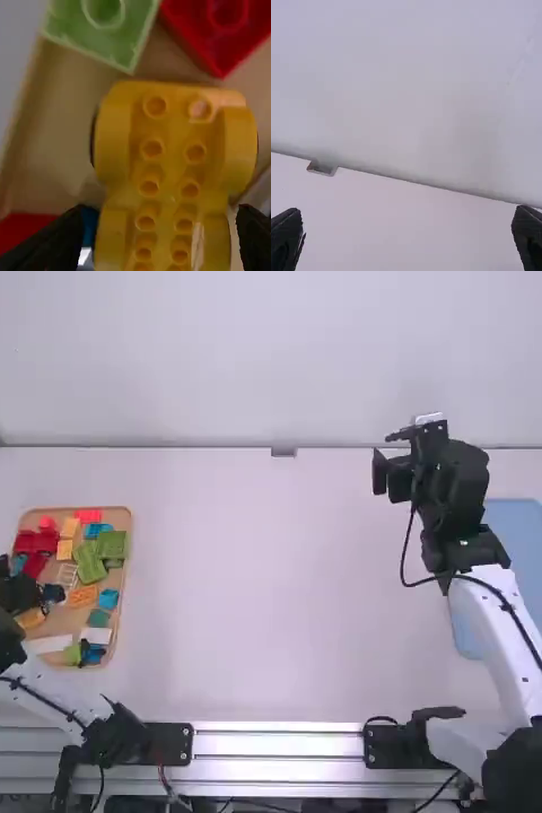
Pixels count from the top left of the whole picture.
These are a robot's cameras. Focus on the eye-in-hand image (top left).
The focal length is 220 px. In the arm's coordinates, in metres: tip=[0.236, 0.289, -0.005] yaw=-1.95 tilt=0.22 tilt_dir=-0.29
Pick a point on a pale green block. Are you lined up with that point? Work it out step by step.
Pale green block: at (101, 34)
Spot straight below the gripper: (161, 194)
Gap right in the picture ≈ -0.020 m
Gap up in the picture ≈ 0.072 m
Picture right, in the arm's axes = (cos(yaw), sin(yaw)) = (cos(-1.95), sin(-1.95)) = (-0.370, -0.929)
Picture up, in the arm's axes = (-sin(yaw), cos(yaw)) = (0.929, -0.370)
Move = gap right · picture right + gap up · picture up = -0.020 · (-0.370, -0.929) + 0.072 · (0.929, -0.370) = (0.074, -0.008) m
Target = tip + move = (0.236, 0.289) + (0.074, -0.008) = (0.310, 0.281) m
Distance to move = √(0.074² + (-0.008)²) = 0.074 m
Lined up (within 0.02 m)? 0.074 ≥ 0.02, so no
